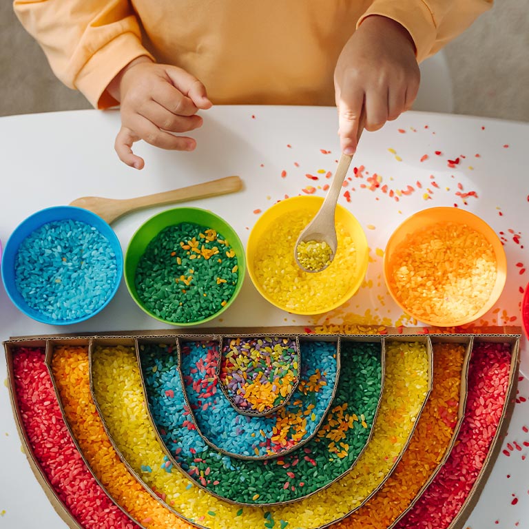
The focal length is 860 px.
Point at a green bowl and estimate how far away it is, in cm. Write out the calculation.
Pixel: (173, 220)
Edges: (125, 261), (240, 240)
Span in pixels = √((240 − 125)² + (261 − 240)²) = 117 px
Actual span ≈ 9.3 cm
Distance from the camera = focal length × actual span / span in pixels = 860 × 9.3 / 117 = 68.4 cm
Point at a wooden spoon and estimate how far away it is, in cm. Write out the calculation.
Pixel: (158, 198)
Edges: (71, 205), (242, 184)
Span in pixels = √((242 − 71)² + (205 − 184)²) = 172 px
Actual span ≈ 14.0 cm
Distance from the camera = focal length × actual span / span in pixels = 860 × 14.0 / 172 = 70.0 cm
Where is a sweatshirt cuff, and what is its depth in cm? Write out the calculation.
Pixel: (108, 68)
Edges: (85, 96), (135, 35)
Span in pixels = √((135 − 85)² + (96 − 35)²) = 79 px
Actual span ≈ 6.2 cm
Distance from the camera = focal length × actual span / span in pixels = 860 × 6.2 / 79 = 67.5 cm
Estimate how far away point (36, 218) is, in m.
0.69
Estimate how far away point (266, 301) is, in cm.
70.5
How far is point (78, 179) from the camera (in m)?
0.71
